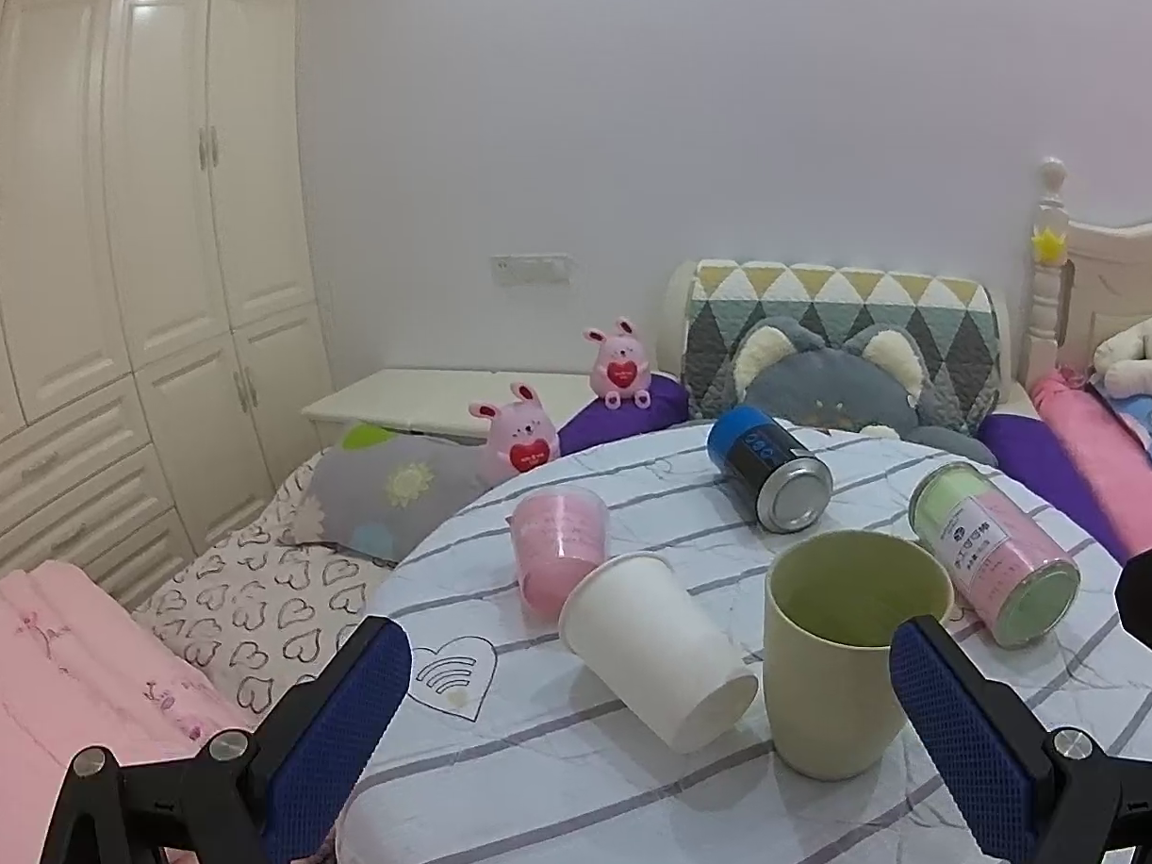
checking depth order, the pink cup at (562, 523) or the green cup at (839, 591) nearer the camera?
green cup
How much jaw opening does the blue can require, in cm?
6.5
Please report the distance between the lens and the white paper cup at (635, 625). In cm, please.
26.6
